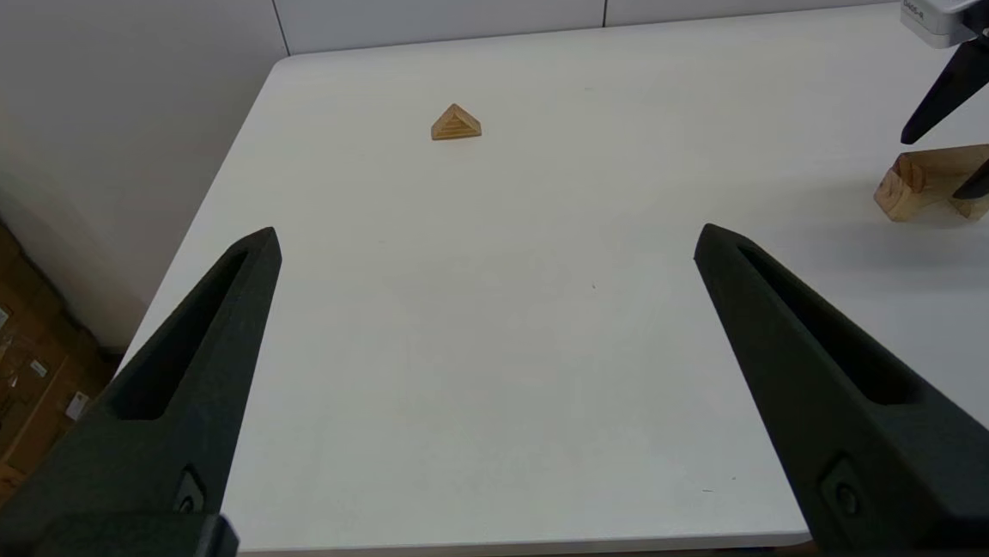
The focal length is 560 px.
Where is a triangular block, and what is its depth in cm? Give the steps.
Pixel: (457, 125)
Edge pixels: (433, 123), (476, 119)
Apparent span = sqrt((476 - 433)**2 + (123 - 119)**2) = 43 px
True span ~ 4.1 cm
Distance from the camera = focal length * true span / apparent span = 560 * 4.1 / 43 = 53.4 cm
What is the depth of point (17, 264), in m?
1.022
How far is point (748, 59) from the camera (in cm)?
59.4
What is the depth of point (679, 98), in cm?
55.0
